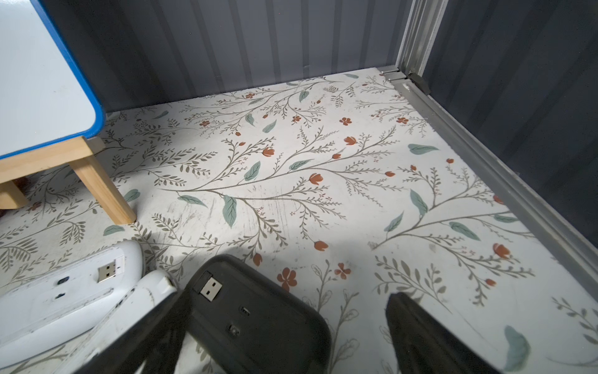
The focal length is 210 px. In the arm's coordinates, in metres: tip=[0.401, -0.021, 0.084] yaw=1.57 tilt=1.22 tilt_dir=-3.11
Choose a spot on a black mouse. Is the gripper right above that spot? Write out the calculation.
Black mouse: at (259, 324)
Spot straight below the gripper: (297, 327)
Gap right in the picture ≈ -0.024 m
Gap up in the picture ≈ 0.002 m
Picture right, in the arm's axes = (cos(yaw), sin(yaw)) = (cos(1.57), sin(1.57)) = (0.001, 1.000)
Picture up, in the arm's axes = (-sin(yaw), cos(yaw)) = (-1.000, 0.001)
Move = gap right × picture right + gap up × picture up = -0.024 × (0.001, 1.000) + 0.002 × (-1.000, 0.001) = (-0.002, -0.024) m
New position = tip + move = (0.401, -0.021) + (-0.002, -0.024) = (0.399, -0.045) m
Distance to move = √((-0.002)² + (-0.024)²) = 0.024 m
Lined up (within 0.02 m)? 0.024 ≥ 0.02, so no
